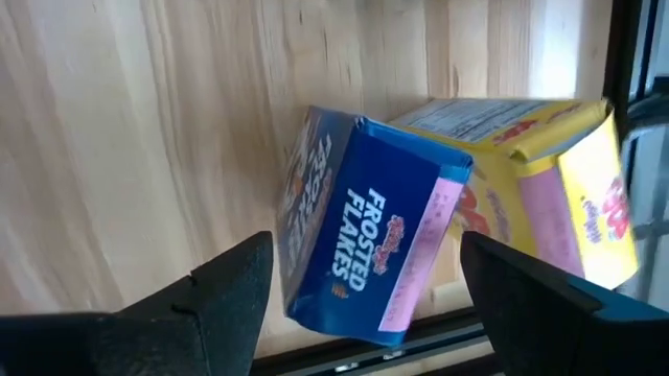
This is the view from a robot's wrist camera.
(1) In comparison with the yellow box seen at (x=544, y=188), is the blue cereal box seen at (x=361, y=251) positioned left or right in the photo?
[a] right
[b] left
Solution: [b]
(2) Moving the yellow box seen at (x=544, y=188) toward the blue cereal box seen at (x=361, y=251): up or down, as seen in the picture?
[a] up
[b] down
Solution: [b]
(3) Is it true that advancing the gripper 20mm would make its fingertips overshoot the yellow box seen at (x=544, y=188)?
[a] Yes
[b] No
Solution: [a]
